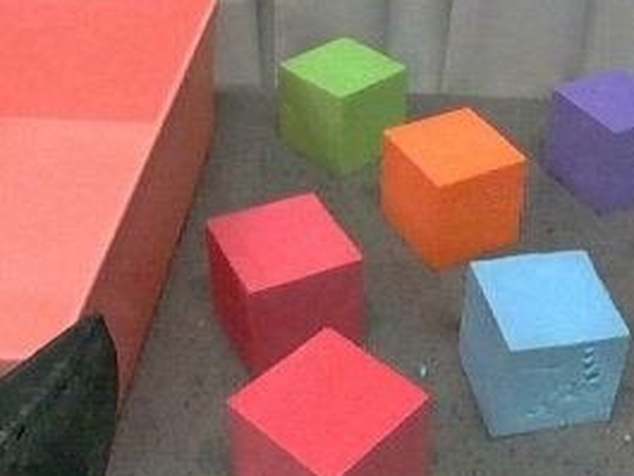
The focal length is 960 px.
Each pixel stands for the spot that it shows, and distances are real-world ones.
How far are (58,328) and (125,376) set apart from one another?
0.065 m

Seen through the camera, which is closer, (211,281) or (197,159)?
(211,281)

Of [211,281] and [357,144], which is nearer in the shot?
[211,281]

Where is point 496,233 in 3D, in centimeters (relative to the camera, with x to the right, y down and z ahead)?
(10.6, -0.3, 55.7)

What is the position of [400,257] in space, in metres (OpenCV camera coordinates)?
(0.050, 0.011, 0.560)

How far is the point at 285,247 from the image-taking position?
1.553ft

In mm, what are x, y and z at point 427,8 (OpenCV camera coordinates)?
(82, -170, 695)

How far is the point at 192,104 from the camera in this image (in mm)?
565

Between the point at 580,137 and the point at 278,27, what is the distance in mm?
237

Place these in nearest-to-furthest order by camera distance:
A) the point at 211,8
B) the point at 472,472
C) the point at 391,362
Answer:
the point at 472,472, the point at 391,362, the point at 211,8

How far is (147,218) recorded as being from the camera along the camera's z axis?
478 millimetres

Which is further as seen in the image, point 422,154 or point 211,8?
point 211,8

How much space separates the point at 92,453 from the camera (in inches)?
3.80

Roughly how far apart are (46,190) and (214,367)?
0.636 feet

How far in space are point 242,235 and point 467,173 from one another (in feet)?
0.431

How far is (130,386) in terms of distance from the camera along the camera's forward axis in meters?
0.483

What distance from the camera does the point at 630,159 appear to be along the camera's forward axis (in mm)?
576

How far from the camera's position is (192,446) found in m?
0.453

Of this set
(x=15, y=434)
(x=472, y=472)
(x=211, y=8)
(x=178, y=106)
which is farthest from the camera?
(x=211, y=8)

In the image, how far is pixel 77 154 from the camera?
645mm

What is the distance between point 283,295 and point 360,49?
24.8cm

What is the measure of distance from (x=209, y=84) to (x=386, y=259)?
0.164m

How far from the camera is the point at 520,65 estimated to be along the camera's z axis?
69.9 centimetres
